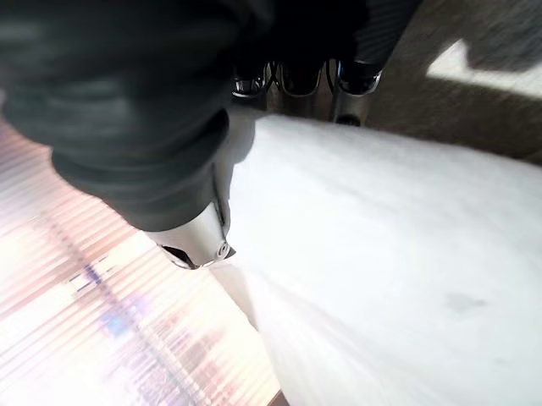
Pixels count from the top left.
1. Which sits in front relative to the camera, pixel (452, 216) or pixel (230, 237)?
Pixel (452, 216).
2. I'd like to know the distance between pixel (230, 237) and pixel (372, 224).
0.050 m.
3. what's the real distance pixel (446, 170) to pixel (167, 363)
1.024 m.
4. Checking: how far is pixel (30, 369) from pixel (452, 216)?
1.105 m.
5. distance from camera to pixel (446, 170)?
0.084 m.
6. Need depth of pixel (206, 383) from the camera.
0.924 m.
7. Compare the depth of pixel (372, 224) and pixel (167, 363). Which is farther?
Pixel (167, 363).
